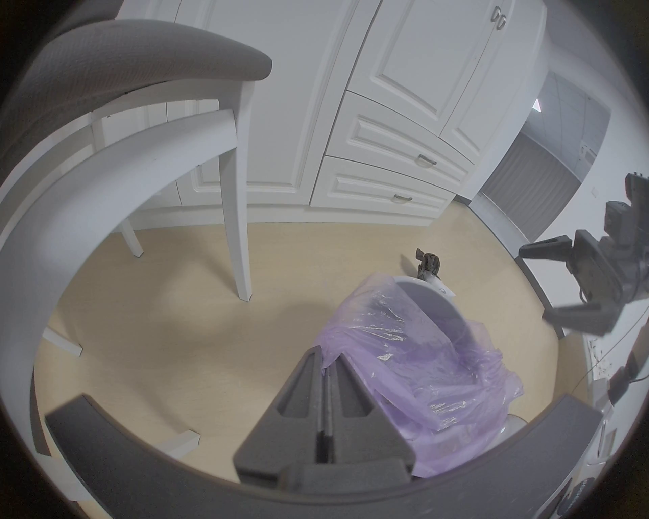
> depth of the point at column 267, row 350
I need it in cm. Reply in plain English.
The point at column 267, row 350 lies at roughly 34.5 cm from the camera.
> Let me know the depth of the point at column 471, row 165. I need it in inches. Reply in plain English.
From where the picture was taken, the point at column 471, row 165 is about 24.7 in away.
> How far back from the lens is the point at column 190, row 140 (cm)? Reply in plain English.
From where the picture was taken, the point at column 190, row 140 is about 9.0 cm away.
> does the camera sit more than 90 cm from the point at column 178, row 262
Nope.
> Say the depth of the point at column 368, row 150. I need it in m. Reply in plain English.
From the lens, the point at column 368, row 150 is about 0.472 m away.
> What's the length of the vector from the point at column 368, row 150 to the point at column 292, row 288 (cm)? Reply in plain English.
The point at column 368, row 150 and the point at column 292, row 288 sit about 46.5 cm from each other.
